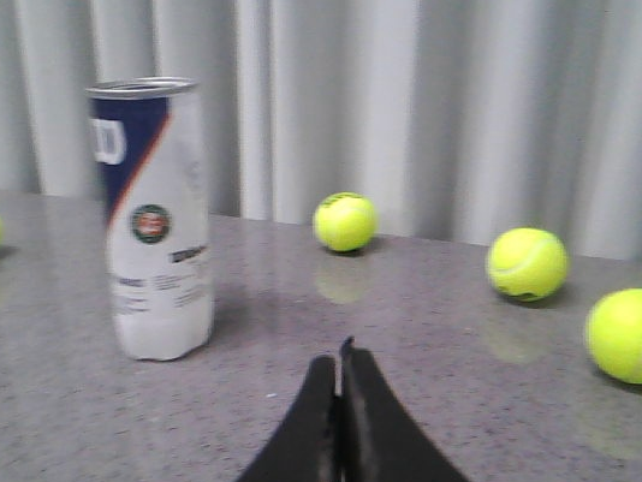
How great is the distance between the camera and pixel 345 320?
52.2cm

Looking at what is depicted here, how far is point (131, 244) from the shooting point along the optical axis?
0.426 metres

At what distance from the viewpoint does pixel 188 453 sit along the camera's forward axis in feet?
1.212

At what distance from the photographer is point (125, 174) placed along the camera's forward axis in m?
0.406

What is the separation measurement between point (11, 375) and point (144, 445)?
0.494 feet

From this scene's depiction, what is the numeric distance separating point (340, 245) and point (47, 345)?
11.93 inches

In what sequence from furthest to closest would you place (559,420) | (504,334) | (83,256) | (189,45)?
(189,45)
(83,256)
(504,334)
(559,420)

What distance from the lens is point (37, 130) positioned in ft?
2.873

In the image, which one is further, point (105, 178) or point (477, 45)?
point (477, 45)

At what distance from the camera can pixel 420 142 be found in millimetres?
680

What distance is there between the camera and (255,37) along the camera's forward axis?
0.693m

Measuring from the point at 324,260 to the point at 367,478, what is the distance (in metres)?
0.578

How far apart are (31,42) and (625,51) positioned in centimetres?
74.1

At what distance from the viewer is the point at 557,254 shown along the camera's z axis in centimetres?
52.6

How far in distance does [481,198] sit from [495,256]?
158mm

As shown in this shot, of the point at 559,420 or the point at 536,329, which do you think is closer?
the point at 559,420

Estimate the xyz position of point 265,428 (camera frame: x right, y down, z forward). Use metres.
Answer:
(-0.036, 0.122, 0.389)

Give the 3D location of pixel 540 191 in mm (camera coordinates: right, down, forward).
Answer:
(248, -56, 667)

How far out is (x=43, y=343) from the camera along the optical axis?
502mm

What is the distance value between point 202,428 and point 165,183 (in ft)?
0.549

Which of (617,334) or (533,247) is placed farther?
(533,247)

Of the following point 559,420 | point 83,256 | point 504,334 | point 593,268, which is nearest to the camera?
point 559,420

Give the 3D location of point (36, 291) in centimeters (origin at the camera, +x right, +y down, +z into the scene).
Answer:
(-28.3, 5.0, 60.0)
